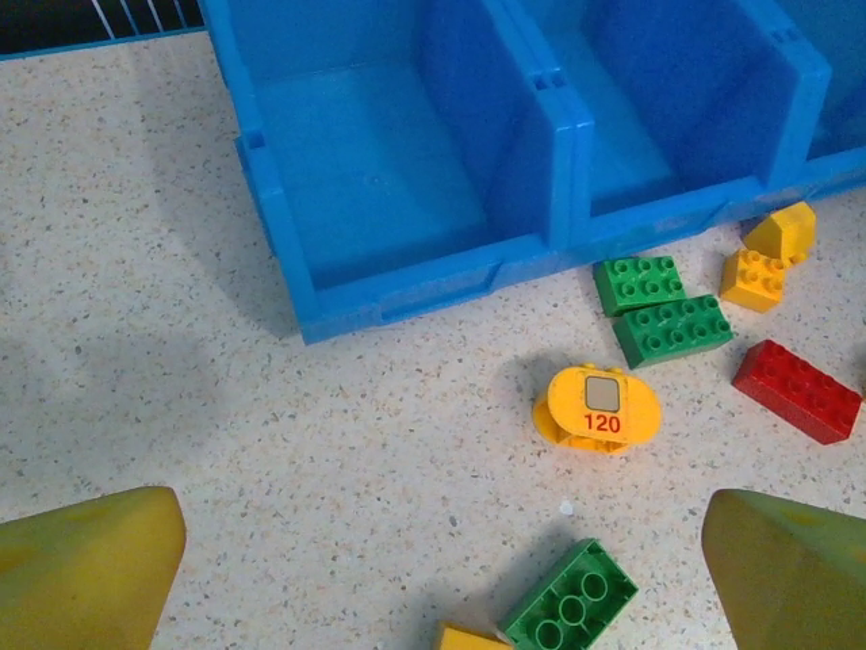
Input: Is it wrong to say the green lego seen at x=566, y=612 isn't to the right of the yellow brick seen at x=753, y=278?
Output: No.
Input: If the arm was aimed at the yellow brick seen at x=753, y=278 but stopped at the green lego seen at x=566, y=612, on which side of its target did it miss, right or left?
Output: Left.
